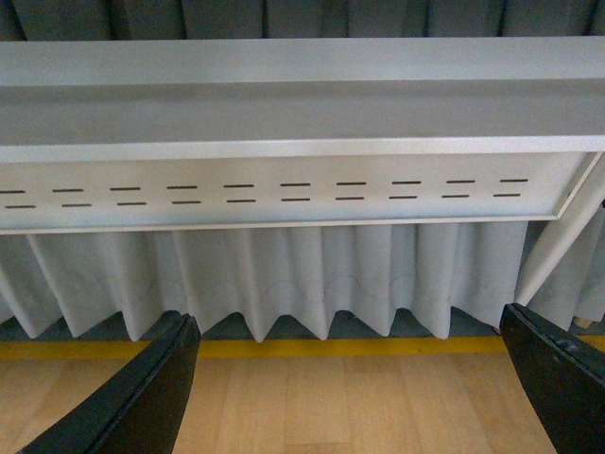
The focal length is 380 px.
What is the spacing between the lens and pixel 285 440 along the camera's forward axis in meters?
0.67

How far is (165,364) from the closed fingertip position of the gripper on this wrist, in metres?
0.04

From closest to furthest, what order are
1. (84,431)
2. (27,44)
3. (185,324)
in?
(84,431), (185,324), (27,44)

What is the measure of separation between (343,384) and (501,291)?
1.186 ft

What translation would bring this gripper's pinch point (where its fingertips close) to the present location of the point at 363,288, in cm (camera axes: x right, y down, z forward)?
(11.8, 9.5, 68.2)

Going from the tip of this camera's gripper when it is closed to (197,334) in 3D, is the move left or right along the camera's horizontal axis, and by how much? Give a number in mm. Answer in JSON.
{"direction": "left", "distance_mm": 36}

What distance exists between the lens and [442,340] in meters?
0.79

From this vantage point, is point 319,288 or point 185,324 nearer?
point 185,324

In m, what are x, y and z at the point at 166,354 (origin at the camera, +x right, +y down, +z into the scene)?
(-0.030, 0.027, 0.082)

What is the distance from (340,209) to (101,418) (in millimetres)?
585

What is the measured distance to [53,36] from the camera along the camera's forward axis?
0.53 meters

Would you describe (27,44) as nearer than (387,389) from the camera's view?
Yes

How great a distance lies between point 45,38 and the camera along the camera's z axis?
21.19 inches

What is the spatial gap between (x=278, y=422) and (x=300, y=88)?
0.58 meters

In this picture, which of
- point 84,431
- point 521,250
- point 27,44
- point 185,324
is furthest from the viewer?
point 521,250

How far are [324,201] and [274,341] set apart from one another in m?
0.34

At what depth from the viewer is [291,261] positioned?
788 mm

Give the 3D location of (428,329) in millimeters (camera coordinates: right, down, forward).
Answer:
(269, 209, 802)

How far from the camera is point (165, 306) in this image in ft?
2.41

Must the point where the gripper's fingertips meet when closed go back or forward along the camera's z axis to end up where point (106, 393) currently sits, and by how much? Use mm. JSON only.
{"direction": "back", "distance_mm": 30}

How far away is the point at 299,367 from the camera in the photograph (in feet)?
2.50

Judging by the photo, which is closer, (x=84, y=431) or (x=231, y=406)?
(x=84, y=431)

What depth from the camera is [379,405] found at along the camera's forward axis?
709 mm

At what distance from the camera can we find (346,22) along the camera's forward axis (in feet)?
1.83

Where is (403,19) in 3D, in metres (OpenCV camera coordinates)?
(0.145, -0.307, 0.540)

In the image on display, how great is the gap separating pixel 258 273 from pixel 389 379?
0.34 meters

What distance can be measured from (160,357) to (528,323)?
0.275 ft
